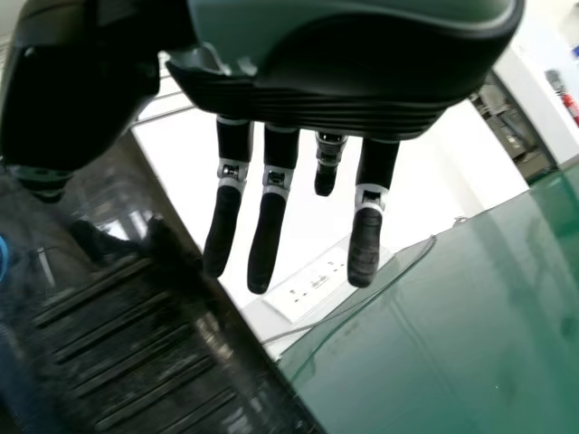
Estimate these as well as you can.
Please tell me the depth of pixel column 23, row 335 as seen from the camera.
about 10.4 centimetres
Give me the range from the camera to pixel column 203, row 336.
about 13.7 centimetres
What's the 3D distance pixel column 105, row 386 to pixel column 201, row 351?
about 4.7 centimetres
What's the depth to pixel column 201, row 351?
about 13.4 centimetres
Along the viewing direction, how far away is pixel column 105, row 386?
about 11.1 centimetres
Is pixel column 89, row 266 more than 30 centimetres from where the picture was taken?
nope
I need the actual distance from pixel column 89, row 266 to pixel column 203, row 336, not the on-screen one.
about 6.1 centimetres
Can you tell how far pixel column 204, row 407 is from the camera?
about 12.4 centimetres
